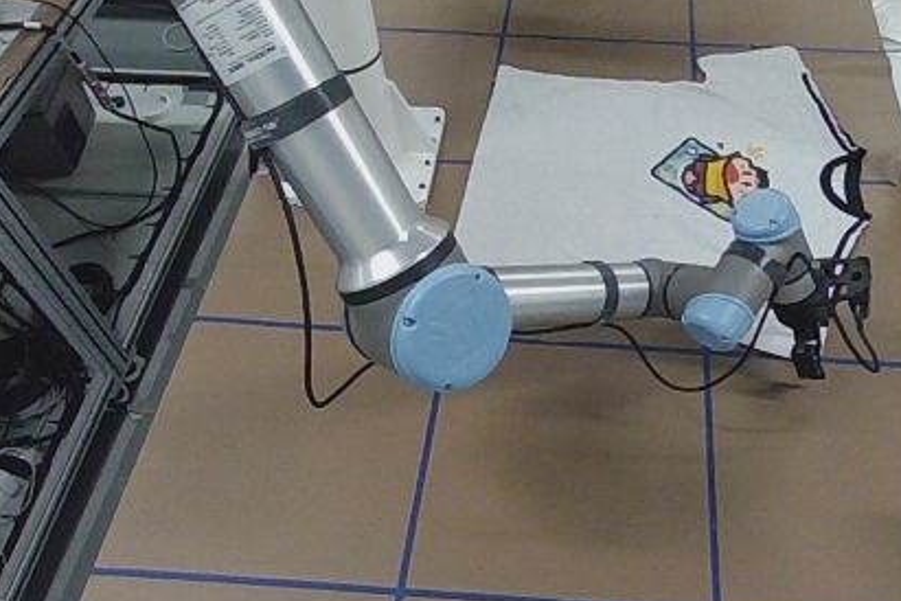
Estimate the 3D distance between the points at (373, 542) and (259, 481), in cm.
19.1
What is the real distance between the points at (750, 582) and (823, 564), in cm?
10.0
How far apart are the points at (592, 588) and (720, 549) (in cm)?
17.5
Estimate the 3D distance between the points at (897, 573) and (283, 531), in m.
0.80
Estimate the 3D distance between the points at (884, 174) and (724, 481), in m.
0.71
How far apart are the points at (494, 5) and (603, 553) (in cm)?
127.9
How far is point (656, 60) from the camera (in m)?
1.68
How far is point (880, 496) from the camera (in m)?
1.10
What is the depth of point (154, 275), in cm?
231.3
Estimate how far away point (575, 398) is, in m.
1.19
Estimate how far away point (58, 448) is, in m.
1.96
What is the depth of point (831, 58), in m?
1.67
